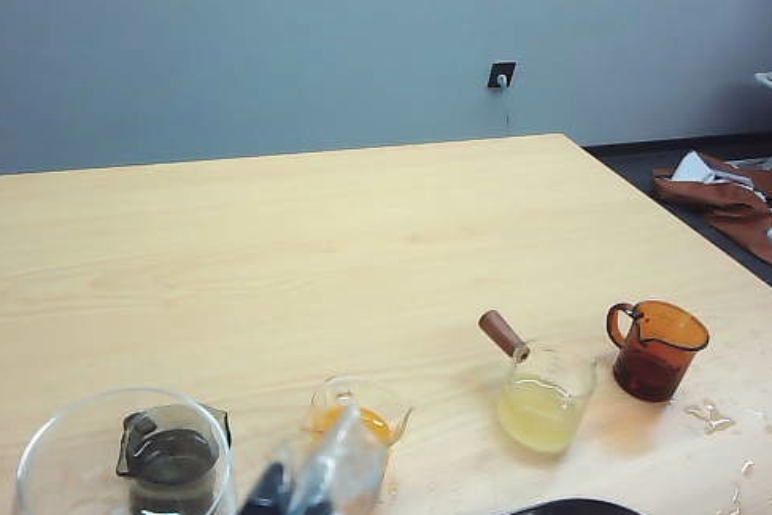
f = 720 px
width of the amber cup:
7 cm
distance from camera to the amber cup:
56 cm
